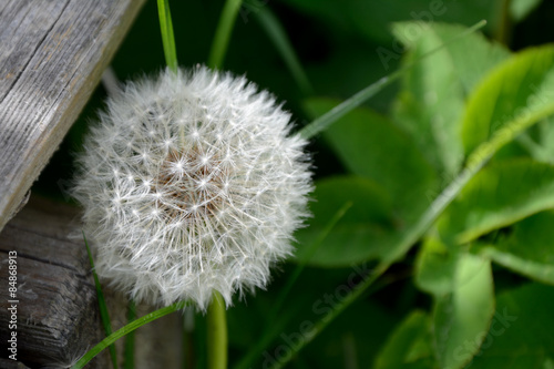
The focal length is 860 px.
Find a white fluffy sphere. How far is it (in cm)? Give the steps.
Pixel: (191, 186)
Opposite edges: (131, 295), (250, 84)
Span in pixels = sqrt((250 - 131)**2 + (295 - 84)**2) = 242 px
Physical span ~ 4.9 cm
Depth = focal length * physical span / span in pixels = 860 * 4.9 / 242 = 17.4 cm
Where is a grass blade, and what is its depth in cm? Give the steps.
Pixel: (370, 91)
Opposite edges: (301, 135), (483, 20)
Span in pixels = sqrt((483 - 301)**2 + (135 - 20)**2) = 215 px
Physical span ~ 4.7 cm
Depth = focal length * physical span / span in pixels = 860 * 4.7 / 215 = 18.8 cm
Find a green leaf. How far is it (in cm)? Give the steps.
Pixel: (440, 86)
Opposite edges: (433, 165), (448, 24)
Span in pixels = sqrt((448 - 433)**2 + (165 - 24)**2) = 142 px
Physical span ~ 3.8 cm
Depth = focal length * physical span / span in pixels = 860 * 3.8 / 142 = 23.0 cm
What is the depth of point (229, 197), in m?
0.171
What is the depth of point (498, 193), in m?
0.206
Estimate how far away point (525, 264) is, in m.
0.201
